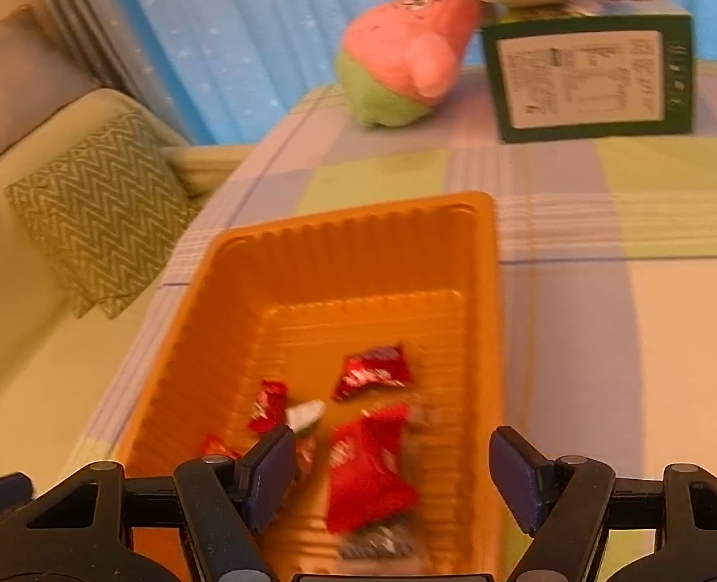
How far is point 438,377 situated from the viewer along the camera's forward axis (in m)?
0.311

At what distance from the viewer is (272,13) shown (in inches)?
38.18

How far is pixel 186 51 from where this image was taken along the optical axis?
3.838 ft

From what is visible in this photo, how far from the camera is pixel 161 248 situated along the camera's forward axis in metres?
1.179

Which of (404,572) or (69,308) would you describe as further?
(69,308)

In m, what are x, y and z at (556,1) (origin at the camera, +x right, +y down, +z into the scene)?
(0.179, -0.274, 0.393)

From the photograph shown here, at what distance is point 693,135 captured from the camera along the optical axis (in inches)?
15.94

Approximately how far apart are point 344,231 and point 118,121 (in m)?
1.070

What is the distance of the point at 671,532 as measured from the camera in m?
0.059

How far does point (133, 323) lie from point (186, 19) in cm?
75.1

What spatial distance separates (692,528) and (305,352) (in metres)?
0.317

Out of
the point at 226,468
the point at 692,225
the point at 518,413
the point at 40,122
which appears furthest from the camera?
the point at 40,122

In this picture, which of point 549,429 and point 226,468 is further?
point 549,429

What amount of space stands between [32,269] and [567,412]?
125.9 cm

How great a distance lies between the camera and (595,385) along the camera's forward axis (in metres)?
0.272

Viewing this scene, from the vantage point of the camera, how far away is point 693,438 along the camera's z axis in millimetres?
225

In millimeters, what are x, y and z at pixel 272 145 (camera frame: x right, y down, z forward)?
(-114, -191, 644)

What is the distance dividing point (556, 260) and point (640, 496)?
0.972 feet

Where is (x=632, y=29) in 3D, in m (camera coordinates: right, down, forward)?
(0.238, -0.237, 0.360)

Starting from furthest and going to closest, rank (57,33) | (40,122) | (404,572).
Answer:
1. (57,33)
2. (40,122)
3. (404,572)

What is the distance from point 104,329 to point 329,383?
93.9cm

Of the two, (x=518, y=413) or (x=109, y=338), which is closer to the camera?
(x=518, y=413)

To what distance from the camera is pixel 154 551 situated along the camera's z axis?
224 mm
